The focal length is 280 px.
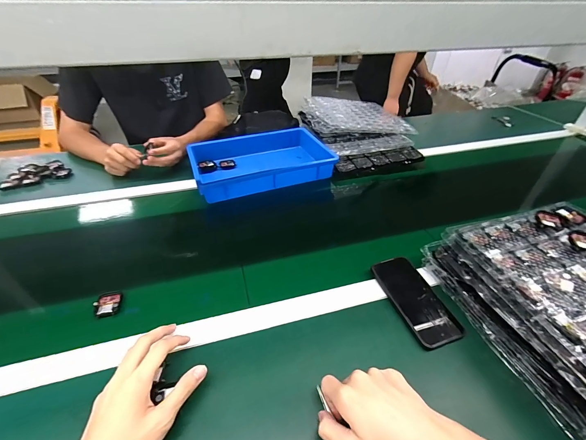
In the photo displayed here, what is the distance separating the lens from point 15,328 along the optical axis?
426 mm

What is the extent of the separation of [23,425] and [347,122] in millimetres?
946

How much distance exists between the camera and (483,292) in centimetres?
41.4

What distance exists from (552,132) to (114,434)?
166.5 cm

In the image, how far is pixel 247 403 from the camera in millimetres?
357

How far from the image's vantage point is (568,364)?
32.5 cm

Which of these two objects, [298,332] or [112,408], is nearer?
[112,408]

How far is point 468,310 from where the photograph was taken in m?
0.442

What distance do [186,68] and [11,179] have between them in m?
0.581

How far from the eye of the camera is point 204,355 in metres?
0.394

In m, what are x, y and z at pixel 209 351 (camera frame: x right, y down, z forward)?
(-0.119, 0.187, 0.398)

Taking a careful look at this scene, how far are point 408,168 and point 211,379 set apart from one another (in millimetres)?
814

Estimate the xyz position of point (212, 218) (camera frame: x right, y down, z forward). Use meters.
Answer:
(-0.313, -0.008, 1.079)

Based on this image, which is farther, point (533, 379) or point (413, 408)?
point (533, 379)

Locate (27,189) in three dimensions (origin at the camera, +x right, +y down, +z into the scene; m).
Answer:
(-0.719, -0.084, 0.753)

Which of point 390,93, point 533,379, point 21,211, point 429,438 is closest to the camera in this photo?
point 429,438

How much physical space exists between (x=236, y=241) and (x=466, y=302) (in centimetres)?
84.3

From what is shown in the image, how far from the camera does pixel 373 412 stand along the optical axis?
286 mm

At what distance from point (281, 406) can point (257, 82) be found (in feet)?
5.688

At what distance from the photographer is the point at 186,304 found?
1.522 feet

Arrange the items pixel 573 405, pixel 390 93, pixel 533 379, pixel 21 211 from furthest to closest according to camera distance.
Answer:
pixel 390 93 → pixel 21 211 → pixel 533 379 → pixel 573 405

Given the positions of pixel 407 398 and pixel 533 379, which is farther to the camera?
pixel 533 379

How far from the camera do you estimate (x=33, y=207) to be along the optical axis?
2.431 feet
